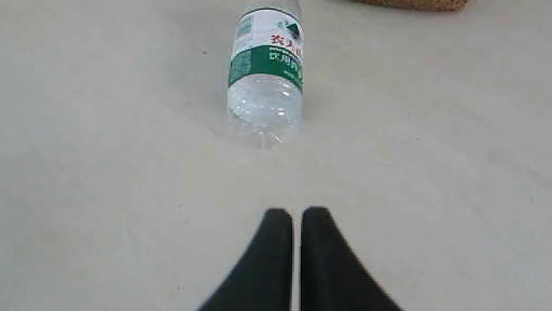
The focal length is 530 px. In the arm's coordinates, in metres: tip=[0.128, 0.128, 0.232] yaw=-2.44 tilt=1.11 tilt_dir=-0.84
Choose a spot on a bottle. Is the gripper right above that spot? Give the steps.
Bottle: pixel (266, 57)
Going straight down, the gripper lands: below the image
Gap right in the image ≈ -0.035 m
Gap up in the image ≈ 0.252 m
Image right, in the arm's axes = (cos(yaw), sin(yaw)) = (cos(-2.44), sin(-2.44)) = (-0.764, -0.645)
Image up, in the arm's axes = (-sin(yaw), cos(yaw)) = (0.645, -0.764)
Move = gap right × image right + gap up × image up = -0.035 × (-0.764, -0.645) + 0.252 × (0.645, -0.764) = (0.189, -0.170) m
New position = tip + move = (0.128, 0.128) + (0.189, -0.170) = (0.317, -0.042) m
Distance to move = √(0.189² + (-0.170)²) = 0.254 m
Lined up (within 0.02 m)? 0.254 ≥ 0.02, so no
